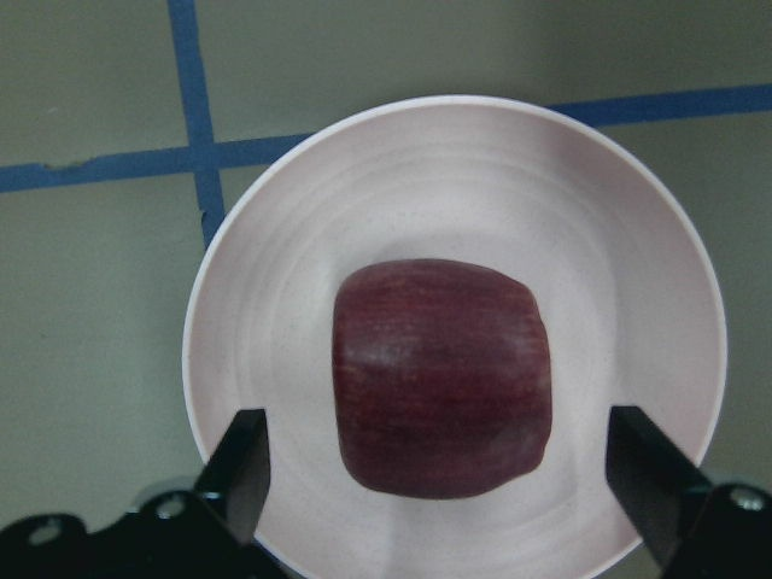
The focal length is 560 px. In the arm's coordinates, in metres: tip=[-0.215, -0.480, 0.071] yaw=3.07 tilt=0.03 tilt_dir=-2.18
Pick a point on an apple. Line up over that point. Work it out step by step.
Apple: pixel (443, 386)
Spot straight below the gripper: (436, 424)
Gap right in the picture: about 0.001 m
Gap up in the picture: about 0.013 m
Picture right, in the arm's axes = (cos(yaw), sin(yaw)) = (cos(3.07), sin(3.07)) = (-0.997, 0.072)
Picture up, in the arm's axes = (-sin(yaw), cos(yaw)) = (-0.072, -0.997)
Move = gap right * picture right + gap up * picture up = 0.001 * (-0.997, 0.072) + 0.013 * (-0.072, -0.997) = (-0.002, -0.013) m
New position = tip + move = (-0.215, -0.480) + (-0.002, -0.013) = (-0.217, -0.493) m
Length of the move = sqrt((-0.002)^2 + (-0.013)^2) = 0.013 m
Lined up to begin with (within 0.02 m)? 0.013 < 0.02, so yes
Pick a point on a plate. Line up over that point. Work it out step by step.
Plate: pixel (504, 186)
Spot straight below the gripper: (436, 424)
Gap right in the picture: about 0.030 m
Gap up in the picture: about 0.065 m
Picture right, in the arm's axes = (cos(yaw), sin(yaw)) = (cos(3.07), sin(3.07)) = (-0.997, 0.072)
Picture up, in the arm's axes = (-sin(yaw), cos(yaw)) = (-0.072, -0.997)
Move = gap right * picture right + gap up * picture up = 0.030 * (-0.997, 0.072) + 0.065 * (-0.072, -0.997) = (-0.035, -0.063) m
New position = tip + move = (-0.215, -0.480) + (-0.035, -0.063) = (-0.250, -0.543) m
Length of the move = sqrt((-0.035)^2 + (-0.063)^2) = 0.072 m
Lined up to begin with (within 0.02 m)? 0.072 >= 0.02, so no
